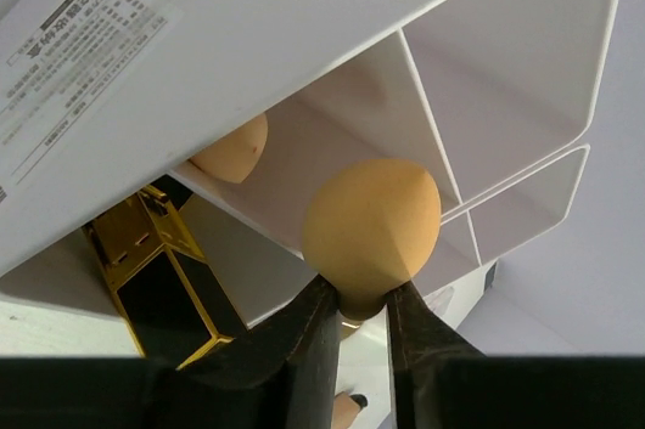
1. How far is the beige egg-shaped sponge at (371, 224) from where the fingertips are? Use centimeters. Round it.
About 4 centimeters.
